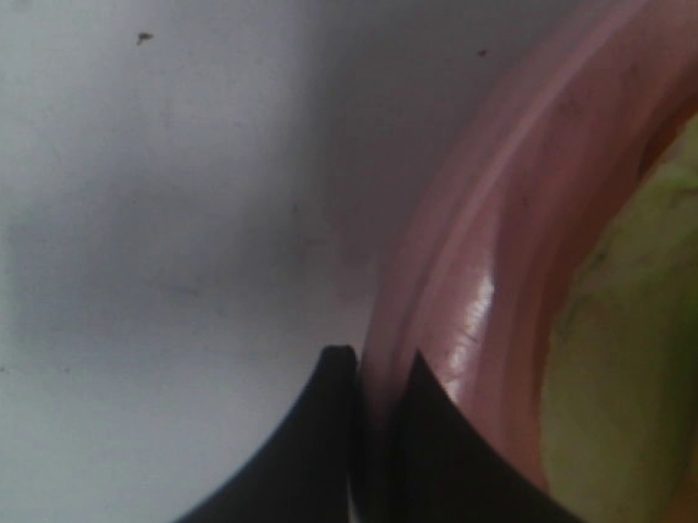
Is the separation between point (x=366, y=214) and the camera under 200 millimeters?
yep
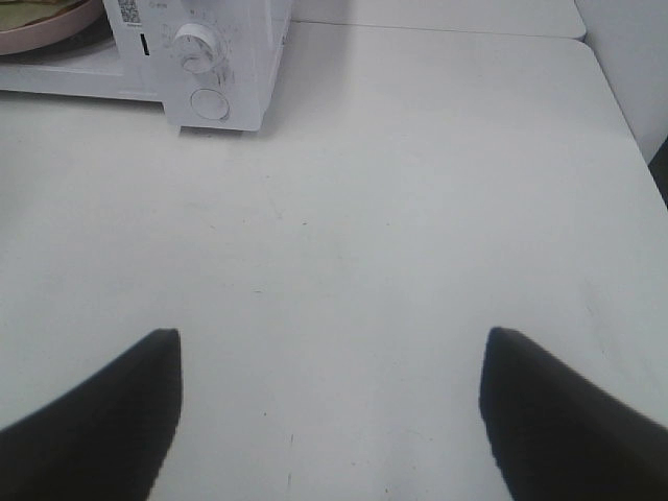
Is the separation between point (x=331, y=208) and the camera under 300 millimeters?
nope
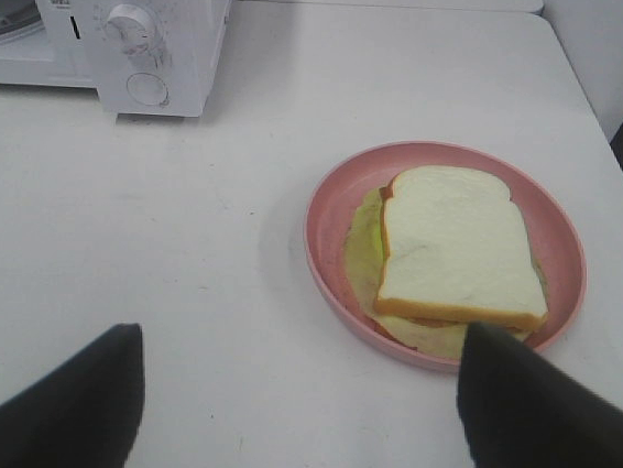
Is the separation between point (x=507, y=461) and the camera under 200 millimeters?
yep
